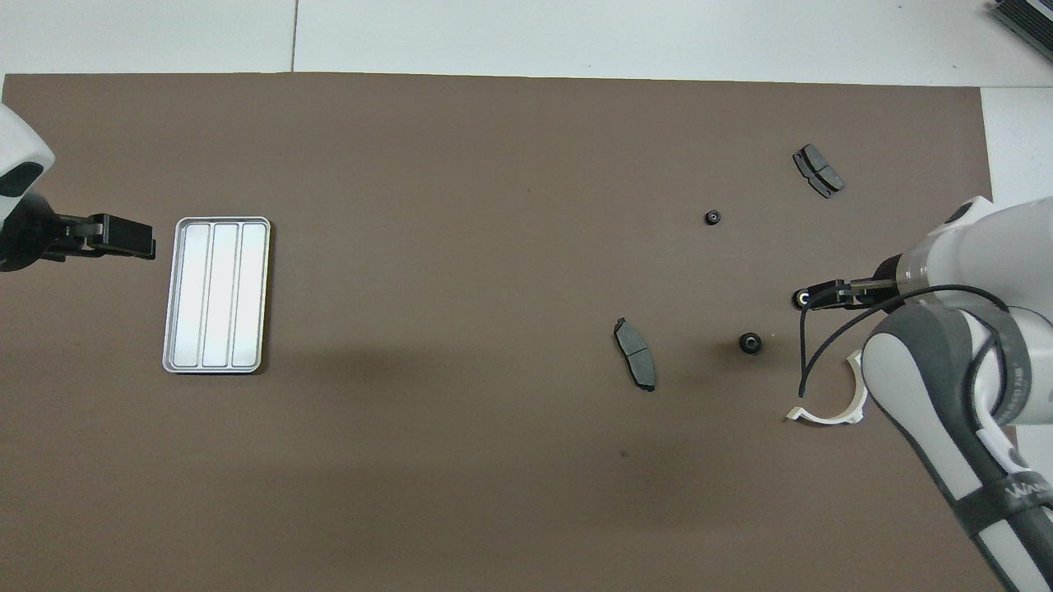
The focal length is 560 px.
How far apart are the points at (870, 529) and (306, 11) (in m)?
1.214
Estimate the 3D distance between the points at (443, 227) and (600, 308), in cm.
27.8
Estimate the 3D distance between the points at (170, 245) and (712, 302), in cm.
85.5
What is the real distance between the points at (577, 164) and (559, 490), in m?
0.510
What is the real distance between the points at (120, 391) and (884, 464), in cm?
115.8
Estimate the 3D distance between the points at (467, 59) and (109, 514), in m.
0.882
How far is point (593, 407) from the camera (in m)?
0.856
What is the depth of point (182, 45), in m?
0.938
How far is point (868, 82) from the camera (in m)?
0.936
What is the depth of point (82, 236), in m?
0.487
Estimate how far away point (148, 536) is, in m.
0.817
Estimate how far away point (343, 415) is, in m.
0.854
